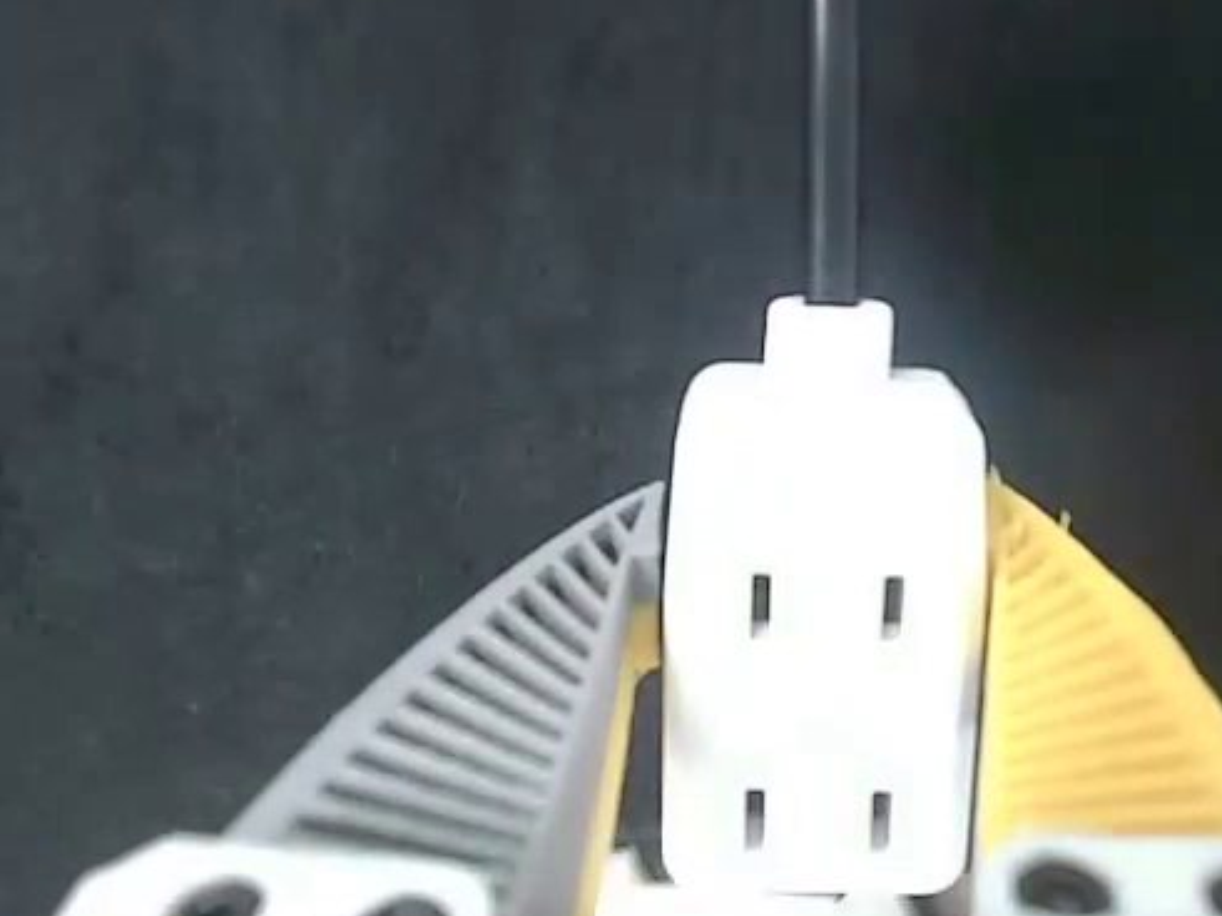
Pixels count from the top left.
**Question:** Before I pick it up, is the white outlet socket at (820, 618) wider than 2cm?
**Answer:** yes

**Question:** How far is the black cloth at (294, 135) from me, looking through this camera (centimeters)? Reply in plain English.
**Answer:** From the lens, the black cloth at (294, 135) is about 18.7cm away.

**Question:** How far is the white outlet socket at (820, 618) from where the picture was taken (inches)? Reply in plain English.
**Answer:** Looking through the camera, the white outlet socket at (820, 618) is about 4.6in away.

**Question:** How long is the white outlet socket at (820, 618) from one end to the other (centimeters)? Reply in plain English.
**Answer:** In the real world, the longest dimension of the white outlet socket at (820, 618) is about 6.3cm.

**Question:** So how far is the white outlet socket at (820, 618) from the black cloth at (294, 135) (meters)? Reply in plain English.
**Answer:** The black cloth at (294, 135) lies at a distance from the white outlet socket at (820, 618) of about 0.126m.

